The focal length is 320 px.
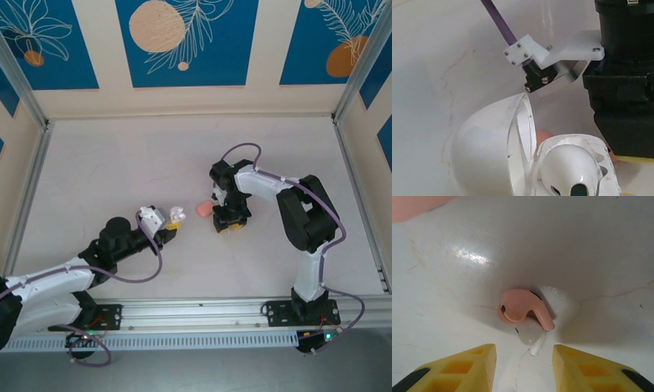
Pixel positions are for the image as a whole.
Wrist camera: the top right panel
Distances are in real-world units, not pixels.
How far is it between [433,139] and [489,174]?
0.282 m

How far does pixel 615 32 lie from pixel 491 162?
0.169 meters

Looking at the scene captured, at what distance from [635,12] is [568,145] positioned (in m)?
0.149

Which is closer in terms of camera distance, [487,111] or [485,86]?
[487,111]

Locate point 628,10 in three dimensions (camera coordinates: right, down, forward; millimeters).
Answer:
(66, -55, 195)

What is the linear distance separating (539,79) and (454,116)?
0.451ft

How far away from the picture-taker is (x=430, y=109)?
0.370 metres

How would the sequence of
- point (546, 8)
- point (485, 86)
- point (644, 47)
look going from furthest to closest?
point (546, 8) → point (485, 86) → point (644, 47)

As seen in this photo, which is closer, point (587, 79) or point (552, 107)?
point (587, 79)

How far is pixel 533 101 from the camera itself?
1.176ft

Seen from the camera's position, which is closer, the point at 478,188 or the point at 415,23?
the point at 478,188

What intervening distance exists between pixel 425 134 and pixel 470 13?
26.7 cm

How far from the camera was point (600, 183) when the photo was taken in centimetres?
7.0

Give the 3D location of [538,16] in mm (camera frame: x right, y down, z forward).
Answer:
(25, -131, 517)

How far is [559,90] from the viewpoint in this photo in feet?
1.207

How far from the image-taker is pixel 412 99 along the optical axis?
15.23 inches

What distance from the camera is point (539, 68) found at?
25.1 cm

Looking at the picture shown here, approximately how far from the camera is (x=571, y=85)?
0.372m

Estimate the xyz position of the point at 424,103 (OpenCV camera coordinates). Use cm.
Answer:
(-10.7, 0.6, 37.9)

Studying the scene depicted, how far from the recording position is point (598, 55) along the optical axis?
8.74 inches

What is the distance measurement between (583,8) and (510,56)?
1.029 feet

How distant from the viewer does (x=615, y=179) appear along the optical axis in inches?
2.85

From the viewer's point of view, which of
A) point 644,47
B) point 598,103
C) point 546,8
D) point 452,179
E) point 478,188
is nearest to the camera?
point 478,188
